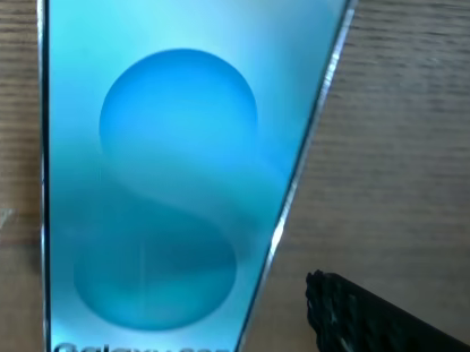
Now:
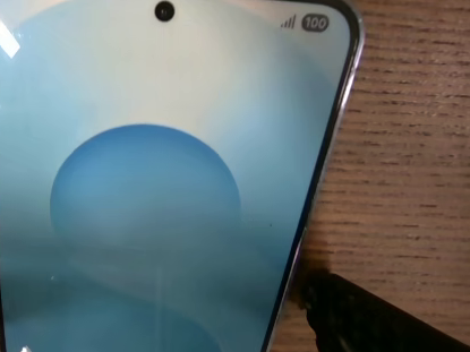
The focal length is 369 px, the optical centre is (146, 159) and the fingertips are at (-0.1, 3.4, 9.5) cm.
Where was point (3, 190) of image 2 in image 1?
[60, 109]
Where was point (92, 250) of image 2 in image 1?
[134, 160]
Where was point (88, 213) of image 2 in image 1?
[134, 126]
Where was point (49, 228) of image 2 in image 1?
[97, 142]
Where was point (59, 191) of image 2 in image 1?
[108, 109]
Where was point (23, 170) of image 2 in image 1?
[78, 90]
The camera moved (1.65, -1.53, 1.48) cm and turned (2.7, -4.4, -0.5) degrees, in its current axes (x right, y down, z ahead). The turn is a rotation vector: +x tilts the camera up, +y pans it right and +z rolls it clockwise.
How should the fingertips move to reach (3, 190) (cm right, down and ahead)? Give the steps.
Same point in image 1: (60, 109)
Lens distortion: small
Corrected for the turn = (60, 109) rotated by (-2.7, 4.4, 0.5) degrees = (90, 127)
Disparity in x = 90 − 3 = 87 px
Pixels from centre = 90 − 146 = -56 px
Depth = (focal length × move right − pixels from centre × move ahead) / disparity = (369 × 1.65 − (-56) × 1.48) / 87 = (608.85 − (-82.88)) / 87 = 691.73 / 87 = 8.0 cm
Right of the camera = (x − centre x) × depth / focal length = (3 − 146) × 8.0 / 369 = -3.1 cm
Down from the camera = (y − centre y) × depth / focal length = (190 − 159) × 8.0 / 369 = 0.7 cm
From the fingertips = (right, down, depth) − fingertips = (-3.1, 0.7, 8.0) − (-0.1, 3.4, 9.5) = (-3.0, -2.7, -1.5) cm
Between the fingers? no
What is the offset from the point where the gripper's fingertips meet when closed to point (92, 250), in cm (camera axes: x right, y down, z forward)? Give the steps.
Same point in image 1: (134, 160)
Lens distortion: small
Corrected for the turn = (134, 160) rotated by (-2.7, 4.4, 0.5) degrees = (162, 177)
Disparity in y = 177 − 250 = -73 px
Pixels from centre = 177 − 159 = 18 px
Depth = (focal length × move down − pixels from centre × move ahead) / disparity = (369 × (-1.53) − 18 × 1.48) / (-73) = (-564.57 − 26.64) / (-73) = -591.21 / (-73) = 8.1 cm
Right of the camera = (x − centre x) × depth / focal length = (92 − 146) × 8.1 / 369 = -1.2 cm
Down from the camera = (y − centre y) × depth / focal length = (250 − 159) × 8.1 / 369 = 2.0 cm
From the fingertips = (right, down, depth) − fingertips = (-1.2, 2.0, 8.1) − (-0.1, 3.4, 9.5) = (-1.1, -1.4, -1.4) cm
Between the fingers? no
